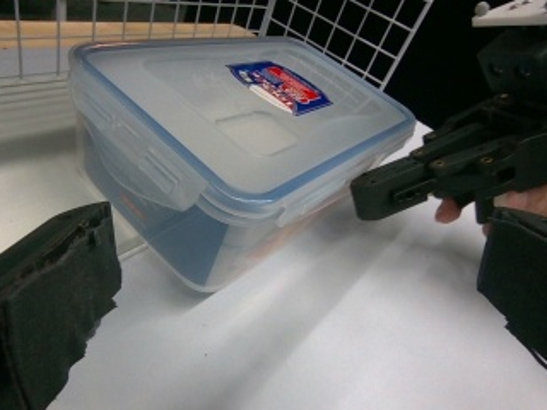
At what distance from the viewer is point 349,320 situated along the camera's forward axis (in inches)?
8.45

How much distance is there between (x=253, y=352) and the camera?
17.9 cm

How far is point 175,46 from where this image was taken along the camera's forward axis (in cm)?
20.5

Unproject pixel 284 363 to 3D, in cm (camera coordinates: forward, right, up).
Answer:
(18.0, 0.5, -7.7)

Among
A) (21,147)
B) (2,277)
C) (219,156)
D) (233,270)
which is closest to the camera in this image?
(2,277)

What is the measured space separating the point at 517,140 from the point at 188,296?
0.609ft

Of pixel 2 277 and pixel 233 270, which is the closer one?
pixel 2 277

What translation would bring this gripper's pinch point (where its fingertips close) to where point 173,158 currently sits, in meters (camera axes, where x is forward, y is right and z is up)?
(0.031, -0.046, 0.020)

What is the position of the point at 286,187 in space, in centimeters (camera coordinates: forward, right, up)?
(15.0, 0.5, 0.7)

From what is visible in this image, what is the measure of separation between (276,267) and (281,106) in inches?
3.70

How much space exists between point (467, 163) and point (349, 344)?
115 mm

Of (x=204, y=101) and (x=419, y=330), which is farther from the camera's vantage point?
(x=419, y=330)

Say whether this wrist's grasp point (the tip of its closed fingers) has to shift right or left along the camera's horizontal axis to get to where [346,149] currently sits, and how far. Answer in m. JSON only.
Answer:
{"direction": "right", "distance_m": 0.030}

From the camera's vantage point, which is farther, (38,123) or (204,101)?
(38,123)

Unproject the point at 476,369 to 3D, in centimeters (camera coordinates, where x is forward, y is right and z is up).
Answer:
(22.0, 11.9, -9.7)

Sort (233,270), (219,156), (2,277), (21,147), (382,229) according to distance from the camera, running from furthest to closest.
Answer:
(382,229), (21,147), (233,270), (219,156), (2,277)

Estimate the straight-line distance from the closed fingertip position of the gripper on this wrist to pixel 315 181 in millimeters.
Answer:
53

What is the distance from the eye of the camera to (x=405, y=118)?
0.789ft

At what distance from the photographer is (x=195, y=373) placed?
16.1 cm

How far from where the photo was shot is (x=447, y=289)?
266 millimetres

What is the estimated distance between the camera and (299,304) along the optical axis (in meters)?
0.21

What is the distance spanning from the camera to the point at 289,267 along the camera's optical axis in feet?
0.75

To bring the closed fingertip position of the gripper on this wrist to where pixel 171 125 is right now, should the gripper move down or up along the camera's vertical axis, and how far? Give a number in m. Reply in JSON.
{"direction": "up", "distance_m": 0.035}

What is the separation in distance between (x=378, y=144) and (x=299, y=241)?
8.2 centimetres

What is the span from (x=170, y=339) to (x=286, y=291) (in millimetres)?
72

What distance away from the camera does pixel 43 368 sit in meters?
0.06
